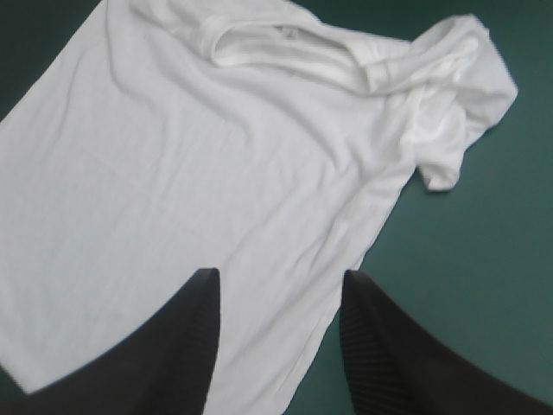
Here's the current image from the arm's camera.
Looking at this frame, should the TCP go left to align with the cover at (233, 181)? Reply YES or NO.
YES
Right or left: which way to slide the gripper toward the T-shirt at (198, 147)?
left
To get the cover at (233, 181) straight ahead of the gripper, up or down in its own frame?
down
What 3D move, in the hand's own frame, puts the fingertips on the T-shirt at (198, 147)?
left 0.082 metres; down 0.044 metres; forward 0.324 metres
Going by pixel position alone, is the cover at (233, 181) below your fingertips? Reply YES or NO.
NO
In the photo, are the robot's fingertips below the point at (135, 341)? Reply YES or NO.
NO
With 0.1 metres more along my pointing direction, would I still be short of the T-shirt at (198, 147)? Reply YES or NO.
YES
